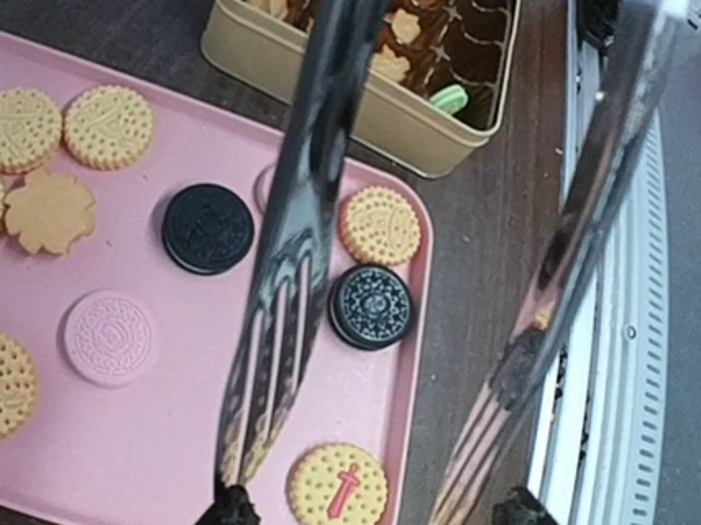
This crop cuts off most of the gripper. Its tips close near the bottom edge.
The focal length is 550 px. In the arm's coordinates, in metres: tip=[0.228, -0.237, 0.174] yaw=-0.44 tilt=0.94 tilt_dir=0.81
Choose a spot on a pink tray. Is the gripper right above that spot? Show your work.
Pink tray: at (107, 461)
Going straight down, the gripper lands at: (231, 485)
Error right in the picture ≈ -0.058 m
Error up in the picture ≈ 0.005 m
Picture right, in the arm's axes = (cos(yaw), sin(yaw)) = (cos(-0.44), sin(-0.44)) = (0.905, -0.426)
Picture up, in the arm's axes = (-sin(yaw), cos(yaw)) = (0.426, 0.905)
Move = error right × picture right + error up × picture up = -0.058 × (0.905, -0.426) + 0.005 × (0.426, 0.905) = (-0.050, 0.029) m
Goal = tip + move = (0.228, -0.237) + (-0.050, 0.029) = (0.178, -0.208) m
Distance to move = √((-0.050)² + 0.029²) = 0.058 m
Lined up (within 0.02 m)? 0.058 ≥ 0.02, so no
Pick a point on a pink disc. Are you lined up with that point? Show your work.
Pink disc: at (107, 338)
Going straight down, the gripper lands at: (231, 485)
Error right in the picture ≈ -0.064 m
Error up in the picture ≈ 0.059 m
Picture right, in the arm's axes = (cos(yaw), sin(yaw)) = (cos(-0.44), sin(-0.44)) = (0.905, -0.426)
Picture up, in the arm's axes = (-sin(yaw), cos(yaw)) = (0.426, 0.905)
Move = error right × picture right + error up × picture up = -0.064 × (0.905, -0.426) + 0.059 × (0.426, 0.905) = (-0.033, 0.081) m
Goal = tip + move = (0.228, -0.237) + (-0.033, 0.081) = (0.195, -0.156) m
Distance to move = √((-0.033)² + 0.081²) = 0.087 m
Lined up (within 0.02 m)? 0.087 ≥ 0.02, so no
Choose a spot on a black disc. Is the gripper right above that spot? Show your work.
Black disc: at (206, 228)
Going straight down, the gripper lands at: (231, 485)
Error right in the picture ≈ -0.026 m
Error up in the picture ≈ 0.120 m
Picture right, in the arm's axes = (cos(yaw), sin(yaw)) = (cos(-0.44), sin(-0.44)) = (0.905, -0.426)
Picture up, in the arm's axes = (-sin(yaw), cos(yaw)) = (0.426, 0.905)
Move = error right × picture right + error up × picture up = -0.026 × (0.905, -0.426) + 0.120 × (0.426, 0.905) = (0.028, 0.120) m
Goal = tip + move = (0.228, -0.237) + (0.028, 0.120) = (0.256, -0.117) m
Distance to move = √(0.028² + 0.120²) = 0.123 m
Lined up (within 0.02 m)? 0.123 ≥ 0.02, so no
